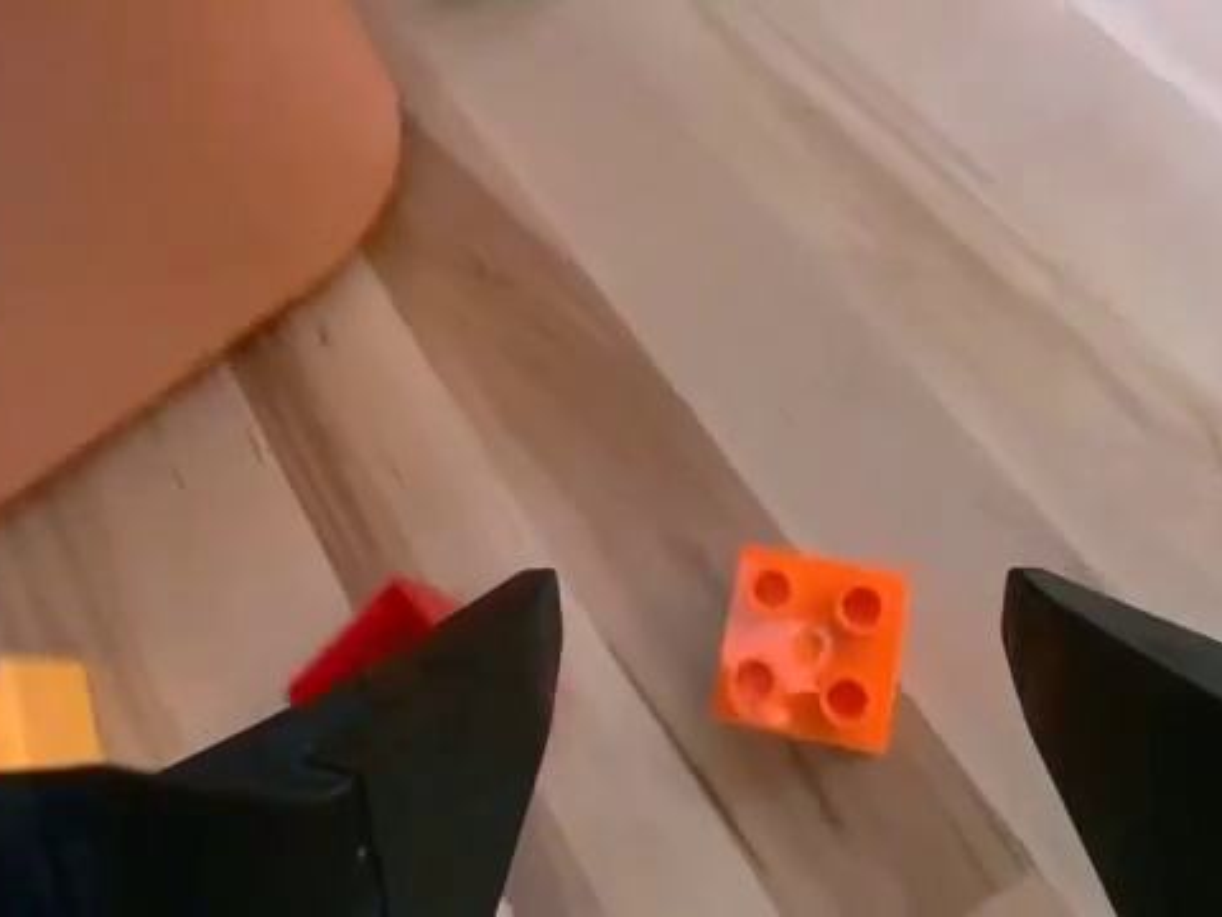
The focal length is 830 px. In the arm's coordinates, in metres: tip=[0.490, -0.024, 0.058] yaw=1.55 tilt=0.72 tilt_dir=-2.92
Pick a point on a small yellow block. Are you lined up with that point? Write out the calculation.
Small yellow block: at (3, 722)
Where the gripper would land if it went straight down: (820, 638)
Error right in the image: about -0.169 m
Error up in the image: about -0.015 m
Image right, in the arm's axes = (cos(yaw), sin(yaw)) = (cos(1.55), sin(1.55)) = (0.021, 1.000)
Image up, in the arm's axes = (-sin(yaw), cos(yaw)) = (-1.000, 0.021)
Move = error right * image right + error up * image up = -0.169 * (0.021, 1.000) + (-0.015) * (-1.000, 0.021) = (0.011, -0.169) m
Target = tip + move = (0.490, -0.024) + (0.011, -0.169) = (0.501, -0.193) m
Distance to move = sqrt(0.011^2 + (-0.169)^2) = 0.169 m
Lined up (within 0.02 m)? 0.169 >= 0.02, so no
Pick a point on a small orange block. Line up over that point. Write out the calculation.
Small orange block: at (808, 678)
Where the gripper would land if it went straight down: (820, 638)
Error right in the image: about -0.002 m
Error up in the image: about -0.007 m
Image right, in the arm's axes = (cos(yaw), sin(yaw)) = (cos(1.55), sin(1.55)) = (0.021, 1.000)
Image up, in the arm's axes = (-sin(yaw), cos(yaw)) = (-1.000, 0.021)
Move = error right * image right + error up * image up = -0.002 * (0.021, 1.000) + (-0.007) * (-1.000, 0.021) = (0.007, -0.002) m
Target = tip + move = (0.490, -0.024) + (0.007, -0.002) = (0.497, -0.026) m
Distance to move = sqrt(0.007^2 + (-0.002)^2) = 0.007 m
Lined up before moving (within 0.02 m)? 0.007 < 0.02, so yes
